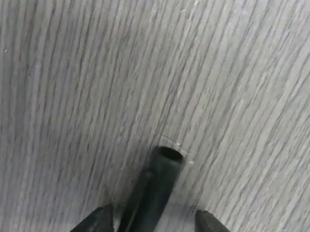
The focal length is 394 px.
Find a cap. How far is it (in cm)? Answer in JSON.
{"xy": [148, 195], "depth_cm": 14.3}
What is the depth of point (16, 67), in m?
0.12
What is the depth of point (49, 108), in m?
0.13
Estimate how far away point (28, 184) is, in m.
0.14
